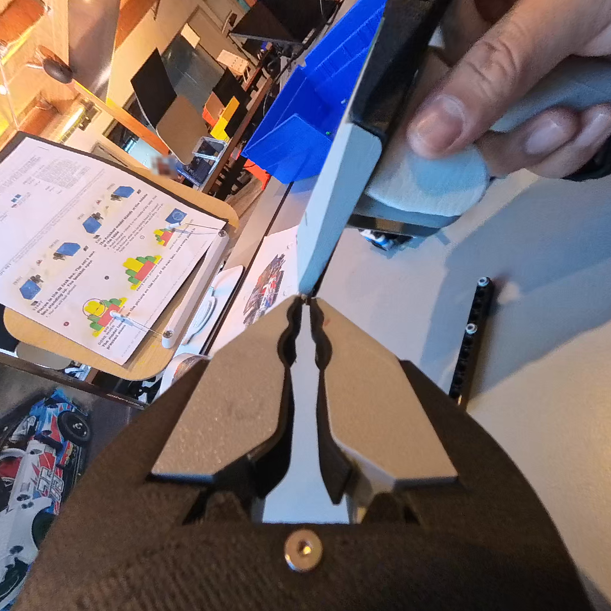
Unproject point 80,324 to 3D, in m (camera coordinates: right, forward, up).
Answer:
(-0.324, 0.452, -0.031)

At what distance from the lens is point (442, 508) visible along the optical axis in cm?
5.6

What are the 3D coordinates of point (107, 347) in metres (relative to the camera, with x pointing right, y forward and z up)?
(-0.283, 0.446, -0.063)

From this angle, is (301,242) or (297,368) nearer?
(301,242)

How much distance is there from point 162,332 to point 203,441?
0.442m

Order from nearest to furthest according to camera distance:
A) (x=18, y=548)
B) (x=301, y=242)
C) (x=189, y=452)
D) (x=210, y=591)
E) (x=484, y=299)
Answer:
(x=210, y=591) → (x=189, y=452) → (x=301, y=242) → (x=484, y=299) → (x=18, y=548)

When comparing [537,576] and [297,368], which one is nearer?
[537,576]

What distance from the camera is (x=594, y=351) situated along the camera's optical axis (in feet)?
0.455

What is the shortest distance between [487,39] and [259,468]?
0.140 m

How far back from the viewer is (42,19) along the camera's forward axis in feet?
16.085

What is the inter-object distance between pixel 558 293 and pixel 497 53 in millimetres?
119

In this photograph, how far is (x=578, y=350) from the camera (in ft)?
0.472

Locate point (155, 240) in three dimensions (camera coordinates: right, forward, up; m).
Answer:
(-0.246, 0.526, 0.102)

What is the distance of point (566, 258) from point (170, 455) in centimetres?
20.7

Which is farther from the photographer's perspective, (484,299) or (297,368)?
(297,368)

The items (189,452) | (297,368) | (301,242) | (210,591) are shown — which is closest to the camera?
(210,591)

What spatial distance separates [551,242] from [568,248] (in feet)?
0.036

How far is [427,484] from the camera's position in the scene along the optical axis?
0.198ft

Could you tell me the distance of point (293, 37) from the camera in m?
0.810

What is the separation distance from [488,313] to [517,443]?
76 millimetres

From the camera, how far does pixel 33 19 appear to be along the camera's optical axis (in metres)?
4.630

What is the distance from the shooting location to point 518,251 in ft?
0.638

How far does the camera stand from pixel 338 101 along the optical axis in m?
0.667
